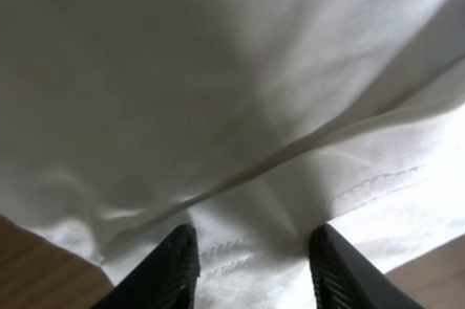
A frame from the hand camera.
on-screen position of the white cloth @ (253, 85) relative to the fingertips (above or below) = above
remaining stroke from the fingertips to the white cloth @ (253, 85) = 0.014 meters
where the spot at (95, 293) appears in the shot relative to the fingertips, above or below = below
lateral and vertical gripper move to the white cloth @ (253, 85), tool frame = right 0.001 meters and up 0.041 meters
